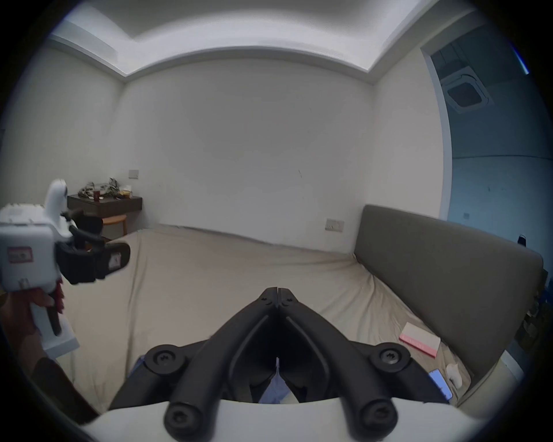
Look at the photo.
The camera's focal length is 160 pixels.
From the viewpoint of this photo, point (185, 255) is 93 centimeters away.
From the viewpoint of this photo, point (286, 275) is 94 centimeters away.
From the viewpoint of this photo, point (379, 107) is 115 centimeters away.
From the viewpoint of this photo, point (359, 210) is 145 centimeters away.
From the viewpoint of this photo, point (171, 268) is 75 centimeters away.
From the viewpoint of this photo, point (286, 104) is 126 centimeters away.
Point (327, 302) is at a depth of 71 centimeters.
